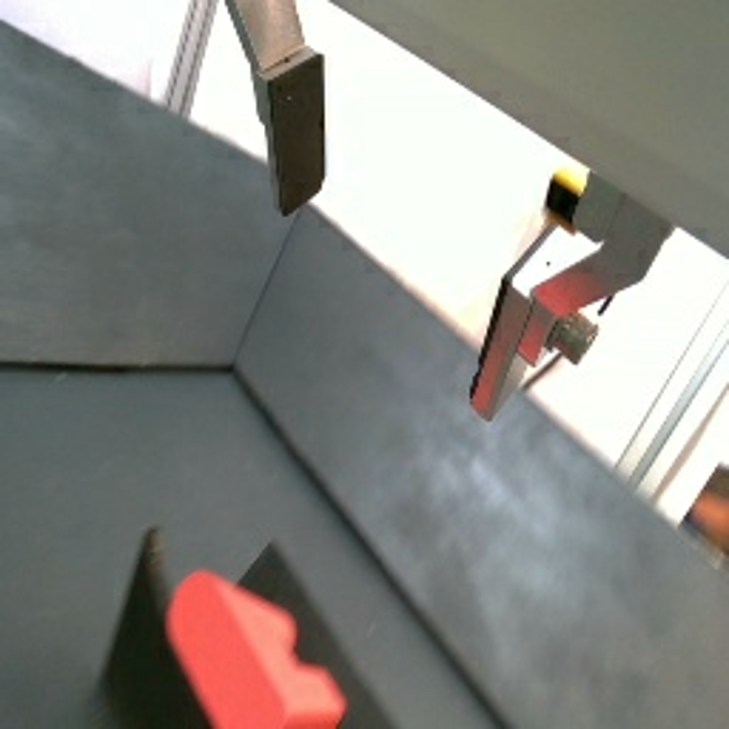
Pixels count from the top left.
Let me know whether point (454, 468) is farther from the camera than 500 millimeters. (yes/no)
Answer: No.
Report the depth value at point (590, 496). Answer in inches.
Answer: ~15.9 inches.
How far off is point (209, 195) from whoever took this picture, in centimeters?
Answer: ~49.6 centimeters.
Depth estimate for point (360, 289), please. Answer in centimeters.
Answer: ~53.8 centimeters.
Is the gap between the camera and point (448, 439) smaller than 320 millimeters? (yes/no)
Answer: No.
